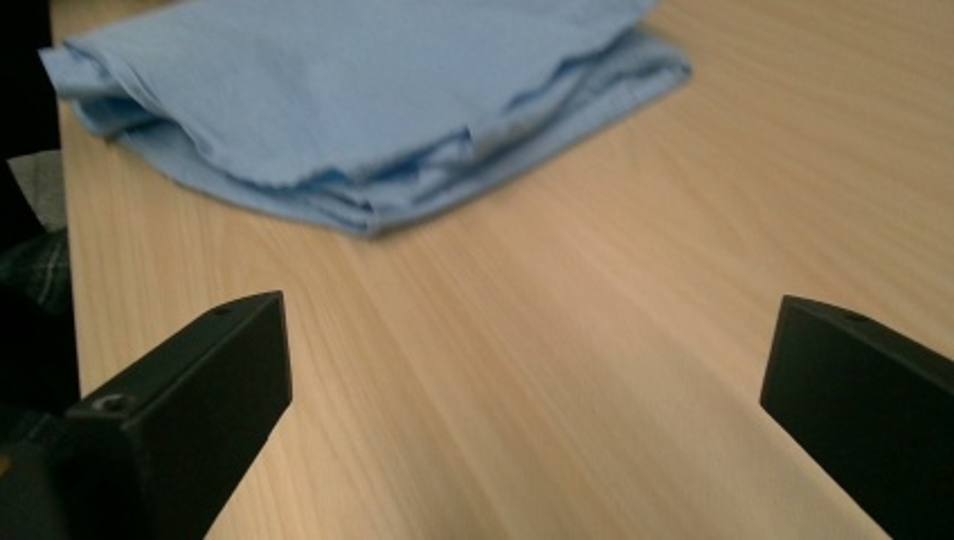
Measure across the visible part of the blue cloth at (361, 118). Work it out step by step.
Real size ~ 28.8 cm
Edges: (79, 118), (617, 118)
Apparent size = 617 - 79 = 538 px
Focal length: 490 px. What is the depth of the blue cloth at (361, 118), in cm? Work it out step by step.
Distance = focal length * real size / apparent size = 490 * 28.8 / 538 = 26.2 cm
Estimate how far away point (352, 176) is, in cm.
22.9
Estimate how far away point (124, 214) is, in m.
0.238
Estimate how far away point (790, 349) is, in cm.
8.6
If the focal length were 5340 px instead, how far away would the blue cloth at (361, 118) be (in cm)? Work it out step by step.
Distance = focal length * real size / apparent size = 5340 * 28.8 / 538 = 285.9 cm
